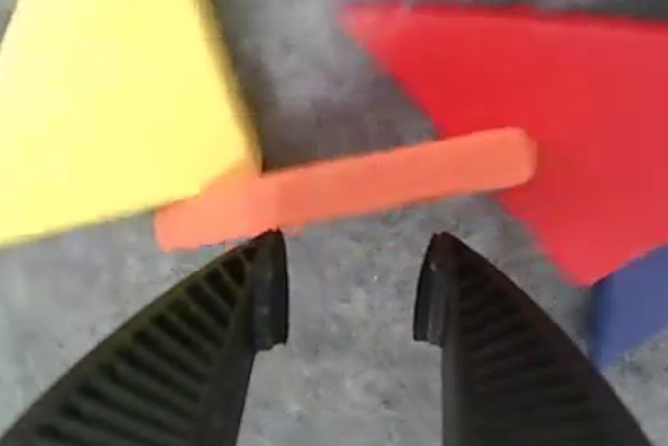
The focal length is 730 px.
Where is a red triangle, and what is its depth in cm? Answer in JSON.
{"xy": [605, 117], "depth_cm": 12.8}
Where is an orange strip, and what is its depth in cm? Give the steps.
Location: (346, 187)
Edges: (156, 221), (535, 149)
Size in the image = √((535 - 156)² + (221 - 149)²) = 386 px
Actual size ≈ 7.4 cm
Depth = focal length · actual size / size in the image = 730 · 7.4 / 386 = 14.0 cm
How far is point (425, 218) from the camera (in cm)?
14.8
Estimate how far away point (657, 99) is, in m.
0.126
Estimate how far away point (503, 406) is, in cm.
9.0
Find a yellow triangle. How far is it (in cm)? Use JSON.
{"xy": [94, 77], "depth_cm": 12.8}
